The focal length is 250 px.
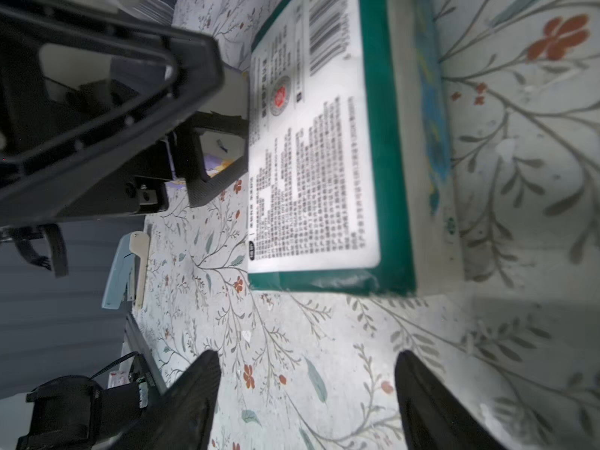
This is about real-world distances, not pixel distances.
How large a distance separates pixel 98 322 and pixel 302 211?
0.78 metres

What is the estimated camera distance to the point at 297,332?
0.18m

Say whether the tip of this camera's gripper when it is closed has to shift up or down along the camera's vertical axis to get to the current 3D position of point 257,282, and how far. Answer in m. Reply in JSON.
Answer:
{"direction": "up", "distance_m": 0.025}

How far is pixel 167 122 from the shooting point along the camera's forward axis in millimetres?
81

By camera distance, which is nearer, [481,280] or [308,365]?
[481,280]

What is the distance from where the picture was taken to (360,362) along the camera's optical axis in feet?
0.45

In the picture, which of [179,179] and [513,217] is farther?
[179,179]

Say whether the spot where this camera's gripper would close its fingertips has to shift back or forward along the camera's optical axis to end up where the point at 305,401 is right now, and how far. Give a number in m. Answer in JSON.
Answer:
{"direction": "forward", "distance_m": 0.070}

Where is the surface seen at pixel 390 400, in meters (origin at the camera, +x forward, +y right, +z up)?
(0.123, 0.044, -0.080)

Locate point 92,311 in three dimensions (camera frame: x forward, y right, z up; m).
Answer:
(0.636, -0.503, -0.195)

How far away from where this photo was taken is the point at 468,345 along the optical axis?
0.10 m

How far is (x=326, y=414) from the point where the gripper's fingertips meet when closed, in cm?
8.0

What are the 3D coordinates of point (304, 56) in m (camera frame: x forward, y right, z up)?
(0.104, 0.002, 0.066)

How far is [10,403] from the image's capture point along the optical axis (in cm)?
32.6

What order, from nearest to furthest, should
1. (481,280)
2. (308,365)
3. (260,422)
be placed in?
(481,280) < (308,365) < (260,422)

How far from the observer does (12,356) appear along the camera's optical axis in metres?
0.56

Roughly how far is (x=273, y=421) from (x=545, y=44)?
0.25m

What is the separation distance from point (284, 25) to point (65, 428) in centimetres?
50.1

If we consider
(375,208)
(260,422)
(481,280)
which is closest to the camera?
(375,208)

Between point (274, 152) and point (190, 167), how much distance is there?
0.09m

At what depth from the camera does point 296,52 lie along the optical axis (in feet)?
0.36

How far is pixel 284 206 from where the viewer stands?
0.347 feet

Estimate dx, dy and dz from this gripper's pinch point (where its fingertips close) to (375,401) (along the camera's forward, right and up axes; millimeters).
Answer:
(33, 35, -35)

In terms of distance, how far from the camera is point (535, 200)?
0.09m

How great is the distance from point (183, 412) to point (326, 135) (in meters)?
0.09

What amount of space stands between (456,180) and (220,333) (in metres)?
0.25

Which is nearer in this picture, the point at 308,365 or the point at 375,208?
the point at 375,208
